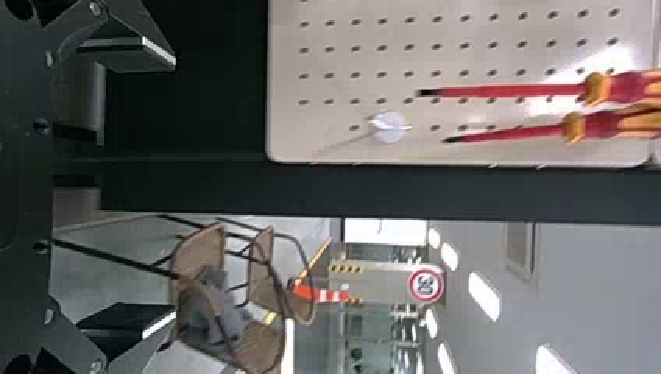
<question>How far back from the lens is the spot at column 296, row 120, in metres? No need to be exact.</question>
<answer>0.39 m or so.</answer>
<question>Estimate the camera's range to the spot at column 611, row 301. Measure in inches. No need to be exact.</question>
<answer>About 92 in.</answer>
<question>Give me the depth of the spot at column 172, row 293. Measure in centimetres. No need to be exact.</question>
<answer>Roughly 123 cm from the viewpoint.</answer>
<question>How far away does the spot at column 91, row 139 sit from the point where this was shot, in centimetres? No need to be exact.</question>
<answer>47 cm, roughly.</answer>
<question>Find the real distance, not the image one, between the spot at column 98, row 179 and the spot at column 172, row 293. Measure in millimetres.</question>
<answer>It's about 904 mm.</answer>
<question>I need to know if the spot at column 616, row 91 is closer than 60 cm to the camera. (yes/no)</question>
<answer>yes</answer>
